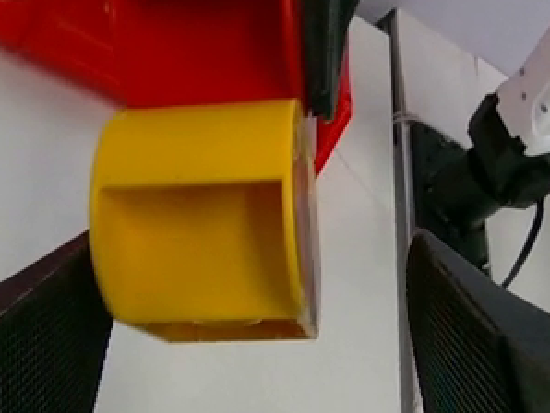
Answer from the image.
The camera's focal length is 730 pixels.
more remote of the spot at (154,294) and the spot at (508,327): the spot at (154,294)
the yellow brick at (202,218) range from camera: 11.0 cm
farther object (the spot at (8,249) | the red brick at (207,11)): the spot at (8,249)
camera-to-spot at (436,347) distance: 12.2 cm
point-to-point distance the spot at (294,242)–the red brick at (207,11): 4.6 cm
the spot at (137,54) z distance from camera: 12.7 cm
